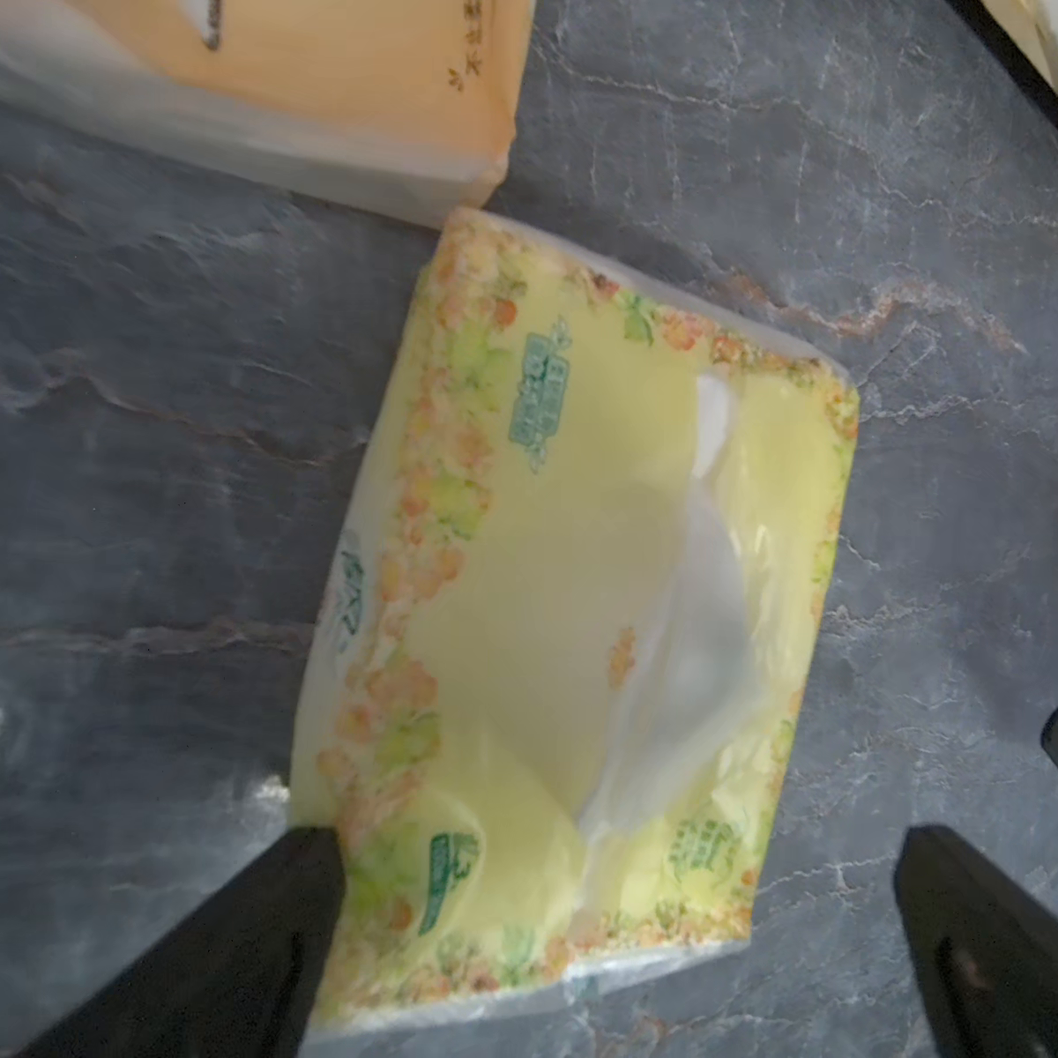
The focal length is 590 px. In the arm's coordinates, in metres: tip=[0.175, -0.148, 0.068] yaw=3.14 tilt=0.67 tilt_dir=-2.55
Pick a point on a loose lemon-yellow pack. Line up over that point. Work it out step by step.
Loose lemon-yellow pack: at (579, 549)
Spot straight below the gripper: (580, 828)
Error right in the picture ≈ 0.001 m
Error up in the picture ≈ 0.046 m
Picture right, in the arm's axes = (cos(yaw), sin(yaw)) = (cos(3.14), sin(3.14)) = (-1.000, 0.002)
Picture up, in the arm's axes = (-sin(yaw), cos(yaw)) = (-0.002, -1.000)
Move = error right · picture right + error up · picture up = 0.001 · (-1.000, 0.002) + 0.046 · (-0.002, -1.000) = (-0.001, -0.046) m
Goal = tip + move = (0.175, -0.148) + (-0.001, -0.046) = (0.174, -0.194) m
Length of the move = √((-0.001)² + (-0.046)²) = 0.046 m
Lined up before the move (within 0.02 m)? 0.046 ≥ 0.02, so no
